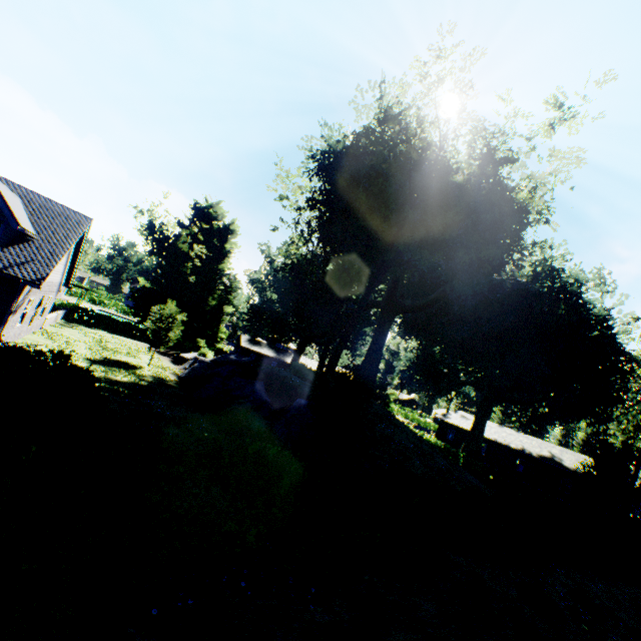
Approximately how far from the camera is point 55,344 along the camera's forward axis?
19.5 meters

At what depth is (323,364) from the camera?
1357 inches

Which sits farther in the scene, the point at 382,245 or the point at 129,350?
the point at 129,350

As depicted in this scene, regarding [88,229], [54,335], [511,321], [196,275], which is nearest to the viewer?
[88,229]

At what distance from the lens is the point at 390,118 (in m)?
17.8

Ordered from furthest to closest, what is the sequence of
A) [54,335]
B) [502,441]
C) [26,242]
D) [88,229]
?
[502,441]
[54,335]
[88,229]
[26,242]

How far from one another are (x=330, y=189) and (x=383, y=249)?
9.84m

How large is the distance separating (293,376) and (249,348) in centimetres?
4354

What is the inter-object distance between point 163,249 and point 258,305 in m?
23.9

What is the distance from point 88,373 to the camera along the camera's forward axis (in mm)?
8461

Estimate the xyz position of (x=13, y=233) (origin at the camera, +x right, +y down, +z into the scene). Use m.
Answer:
(-14.18, -4.00, 14.80)

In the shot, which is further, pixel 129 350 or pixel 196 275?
pixel 196 275

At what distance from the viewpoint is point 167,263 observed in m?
46.6

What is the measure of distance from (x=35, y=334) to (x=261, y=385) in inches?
571

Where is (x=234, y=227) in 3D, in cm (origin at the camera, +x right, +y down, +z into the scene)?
(-1413, -1528, 5288)

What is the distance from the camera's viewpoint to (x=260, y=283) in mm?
62375

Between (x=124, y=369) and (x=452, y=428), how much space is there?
45813 millimetres

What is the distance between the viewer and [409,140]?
1936 centimetres

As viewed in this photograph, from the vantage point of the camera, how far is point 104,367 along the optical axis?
61.8ft

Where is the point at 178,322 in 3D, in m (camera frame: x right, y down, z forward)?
(-10.72, 0.11, 24.25)

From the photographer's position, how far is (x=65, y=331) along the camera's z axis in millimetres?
24891

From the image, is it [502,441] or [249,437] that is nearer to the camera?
[249,437]

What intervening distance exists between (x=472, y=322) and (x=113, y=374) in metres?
32.1
